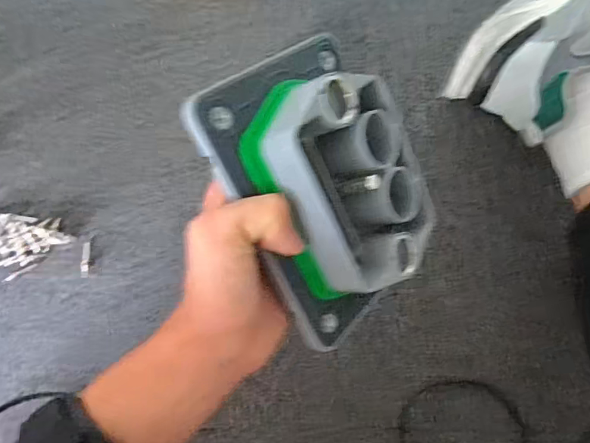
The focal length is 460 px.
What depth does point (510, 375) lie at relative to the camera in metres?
0.440

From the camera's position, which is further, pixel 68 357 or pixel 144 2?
pixel 144 2

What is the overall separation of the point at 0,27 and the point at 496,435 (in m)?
0.599

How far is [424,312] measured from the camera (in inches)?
17.67

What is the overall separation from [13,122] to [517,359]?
524 millimetres

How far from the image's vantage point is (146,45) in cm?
45.6

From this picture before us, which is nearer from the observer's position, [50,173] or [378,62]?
[50,173]

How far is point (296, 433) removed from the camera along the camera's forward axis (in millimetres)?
419

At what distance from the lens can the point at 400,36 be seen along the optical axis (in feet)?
1.571

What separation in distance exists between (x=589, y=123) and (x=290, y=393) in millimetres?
352

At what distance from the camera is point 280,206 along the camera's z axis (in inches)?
8.82

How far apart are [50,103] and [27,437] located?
33.2cm

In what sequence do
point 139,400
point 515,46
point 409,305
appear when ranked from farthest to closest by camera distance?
point 409,305 → point 515,46 → point 139,400

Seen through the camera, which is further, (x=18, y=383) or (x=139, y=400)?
(x=18, y=383)

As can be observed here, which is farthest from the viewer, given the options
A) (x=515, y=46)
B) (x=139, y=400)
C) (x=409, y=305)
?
(x=409, y=305)

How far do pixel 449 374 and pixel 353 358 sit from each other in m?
0.097

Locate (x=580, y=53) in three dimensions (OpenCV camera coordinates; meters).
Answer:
(0.238, -0.139, 0.394)

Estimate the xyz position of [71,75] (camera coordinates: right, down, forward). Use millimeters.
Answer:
(-207, -134, 449)

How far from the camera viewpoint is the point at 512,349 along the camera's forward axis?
1.453ft

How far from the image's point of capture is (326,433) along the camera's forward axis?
0.422 meters

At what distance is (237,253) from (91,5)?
36.4cm

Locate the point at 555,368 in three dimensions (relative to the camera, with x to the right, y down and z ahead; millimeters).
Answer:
(252, 143, 434)

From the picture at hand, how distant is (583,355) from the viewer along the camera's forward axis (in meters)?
0.427
